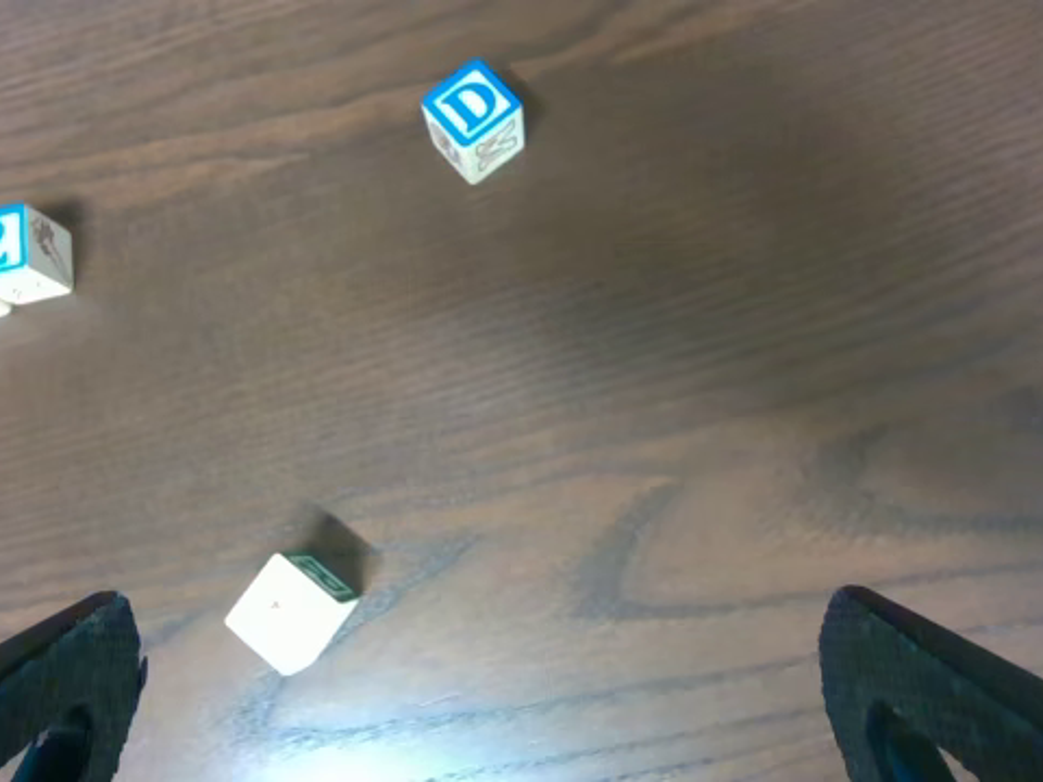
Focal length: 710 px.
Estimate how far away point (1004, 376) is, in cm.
26.0
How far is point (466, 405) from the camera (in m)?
0.282
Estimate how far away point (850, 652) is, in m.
0.086
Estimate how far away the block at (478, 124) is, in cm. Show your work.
Actual span ≈ 4.0 cm
Opposite edges: (444, 83), (508, 160)
Span in the image = √((508 − 444)² + (160 − 83)²) = 100 px
Distance = focal length × actual span ÷ span in the image = 710 × 4.0 ÷ 100 = 28.4 cm
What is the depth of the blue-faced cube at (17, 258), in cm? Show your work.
Actual span ≈ 4.2 cm
Opposite edges: (17, 205), (17, 303)
Span in the image = 303 − 205 = 98 px
Distance = focal length × actual span ÷ span in the image = 710 × 4.2 ÷ 98 = 30.4 cm
